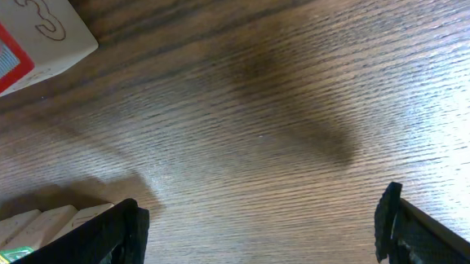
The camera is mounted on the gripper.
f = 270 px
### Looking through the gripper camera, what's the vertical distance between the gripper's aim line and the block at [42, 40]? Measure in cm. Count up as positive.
5.8

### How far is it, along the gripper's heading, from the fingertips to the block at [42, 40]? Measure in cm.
2.0

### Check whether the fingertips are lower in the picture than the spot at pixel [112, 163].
yes

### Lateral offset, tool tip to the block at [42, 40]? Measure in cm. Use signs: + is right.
-7.0

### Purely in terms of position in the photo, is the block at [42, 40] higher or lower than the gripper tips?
higher

